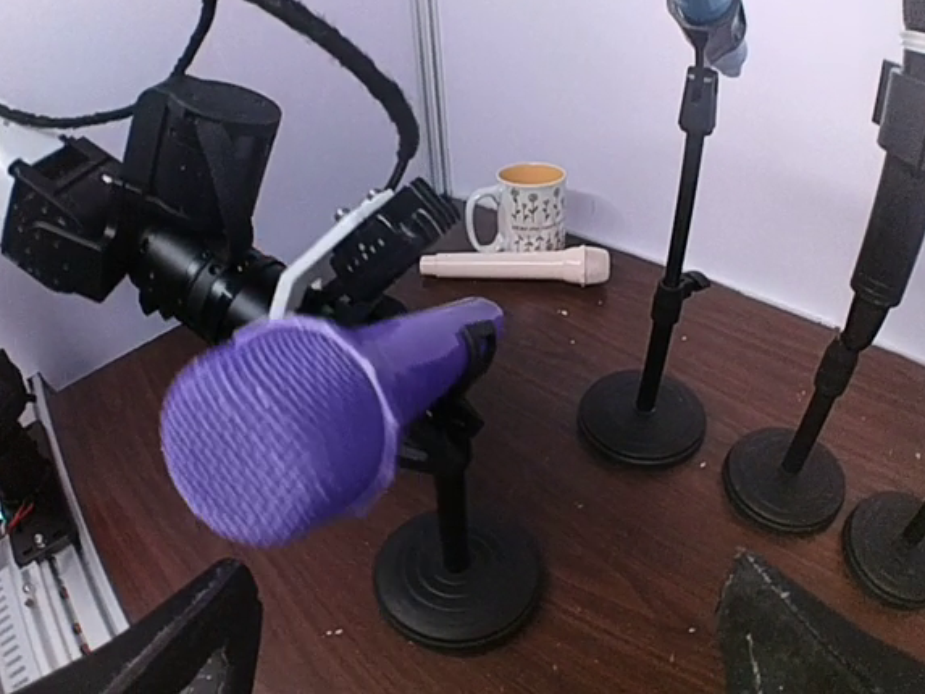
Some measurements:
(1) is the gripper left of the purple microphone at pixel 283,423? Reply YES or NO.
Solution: NO
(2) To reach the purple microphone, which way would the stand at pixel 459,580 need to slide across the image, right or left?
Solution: left
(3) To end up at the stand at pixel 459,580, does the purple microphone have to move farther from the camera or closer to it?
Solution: farther
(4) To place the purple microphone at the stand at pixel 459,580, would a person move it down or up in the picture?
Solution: down
